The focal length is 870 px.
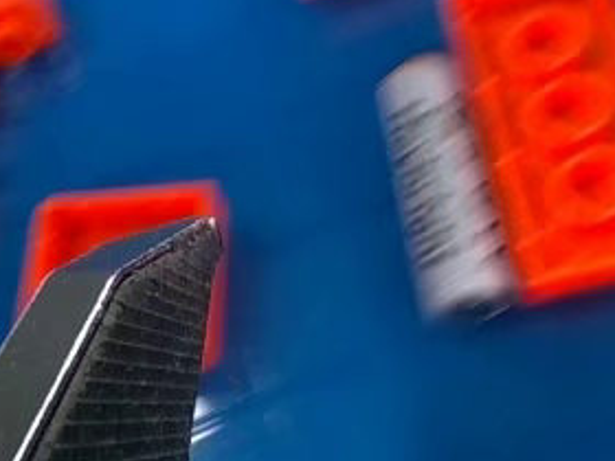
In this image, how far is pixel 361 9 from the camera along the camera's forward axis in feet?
0.593

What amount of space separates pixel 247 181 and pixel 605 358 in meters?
0.074

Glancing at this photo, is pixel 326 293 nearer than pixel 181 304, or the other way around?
pixel 181 304

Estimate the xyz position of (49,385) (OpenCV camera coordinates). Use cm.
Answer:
(-1.9, 1.2, 6.7)

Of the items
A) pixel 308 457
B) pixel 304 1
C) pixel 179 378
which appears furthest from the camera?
pixel 304 1

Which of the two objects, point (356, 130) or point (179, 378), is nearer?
point (179, 378)

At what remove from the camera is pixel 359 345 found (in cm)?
15.1

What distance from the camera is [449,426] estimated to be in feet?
0.465

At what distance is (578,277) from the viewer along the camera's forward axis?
138 millimetres

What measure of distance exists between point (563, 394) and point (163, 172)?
0.087 metres

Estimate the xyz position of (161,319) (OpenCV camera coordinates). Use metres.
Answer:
(-0.014, 0.009, 0.086)

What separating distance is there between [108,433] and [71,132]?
0.121 meters

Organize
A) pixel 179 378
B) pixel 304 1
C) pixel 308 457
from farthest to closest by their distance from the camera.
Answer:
pixel 304 1
pixel 308 457
pixel 179 378

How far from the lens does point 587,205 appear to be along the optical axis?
0.142 metres

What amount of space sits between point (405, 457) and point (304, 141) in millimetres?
64

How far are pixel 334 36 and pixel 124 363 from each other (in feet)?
0.386

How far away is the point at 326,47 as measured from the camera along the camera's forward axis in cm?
17.9

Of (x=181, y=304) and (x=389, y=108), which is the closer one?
(x=181, y=304)

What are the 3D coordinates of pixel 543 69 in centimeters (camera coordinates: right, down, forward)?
(4.3, -2.9, 15.3)

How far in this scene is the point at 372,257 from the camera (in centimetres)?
15.8

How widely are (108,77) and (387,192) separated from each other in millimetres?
67

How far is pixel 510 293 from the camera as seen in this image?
0.143m

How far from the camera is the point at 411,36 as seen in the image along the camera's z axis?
17.5 centimetres
